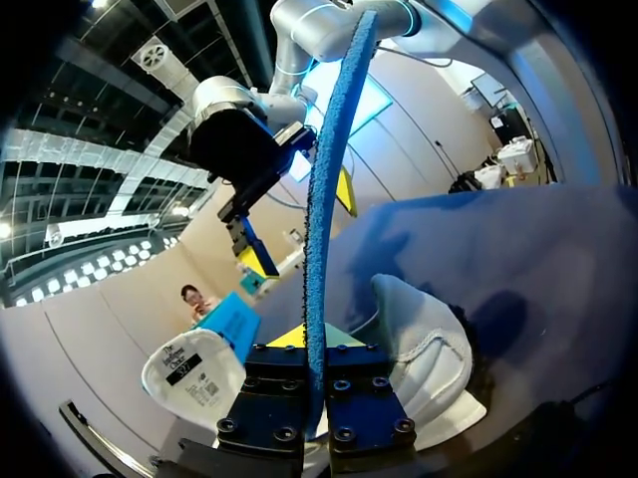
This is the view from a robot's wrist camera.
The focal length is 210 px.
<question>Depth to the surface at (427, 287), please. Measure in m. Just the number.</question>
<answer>0.25</answer>
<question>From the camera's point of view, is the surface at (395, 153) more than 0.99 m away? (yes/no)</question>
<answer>yes</answer>
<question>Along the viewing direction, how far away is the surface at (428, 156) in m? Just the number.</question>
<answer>1.96</answer>
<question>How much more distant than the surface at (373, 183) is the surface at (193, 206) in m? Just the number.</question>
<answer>4.20</answer>
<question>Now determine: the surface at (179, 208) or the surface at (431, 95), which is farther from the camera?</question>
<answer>surface at (179, 208)</answer>
